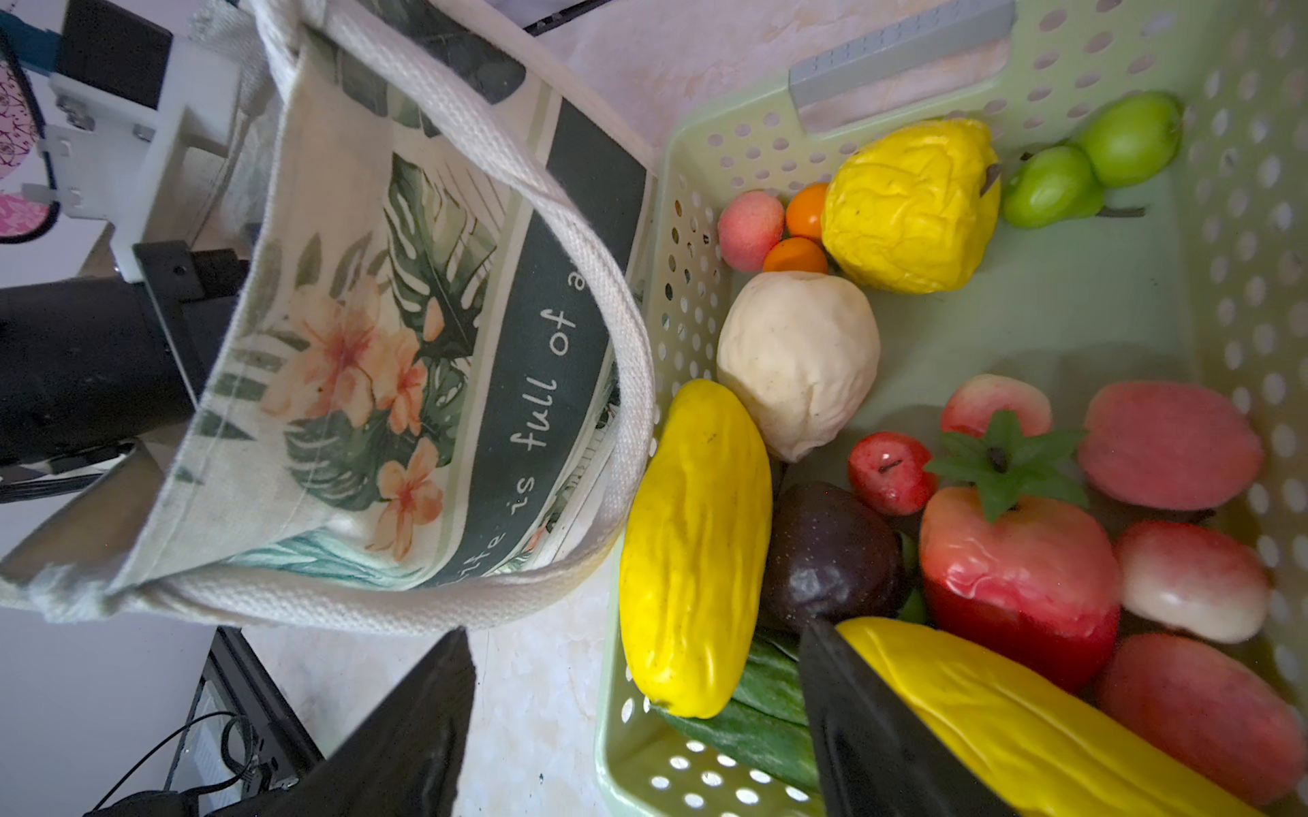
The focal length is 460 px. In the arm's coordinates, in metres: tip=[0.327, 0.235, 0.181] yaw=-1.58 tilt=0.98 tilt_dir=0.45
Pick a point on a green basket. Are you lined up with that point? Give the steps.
Green basket: at (1104, 312)
Where the gripper would land, going straight down: (768, 617)
Error right in the image ~ 0.132 m
Error up in the image ~ 0.107 m
Image right, in the arm's axes = (cos(yaw), sin(yaw)) = (cos(-1.58), sin(-1.58)) = (-0.009, -1.000)
Image up, in the arm's axes = (-sin(yaw), cos(yaw)) = (1.000, -0.009)
Move = error right * image right + error up * image up = 0.132 * (-0.009, -1.000) + 0.107 * (1.000, -0.009) = (0.106, -0.133) m
Target = tip + move = (0.327, 0.235) + (0.106, -0.133) = (0.433, 0.102) m
Distance to move = sqrt(0.106**2 + (-0.133)**2) = 0.170 m
Lined up (within 0.02 m)? 0.170 >= 0.02, so no
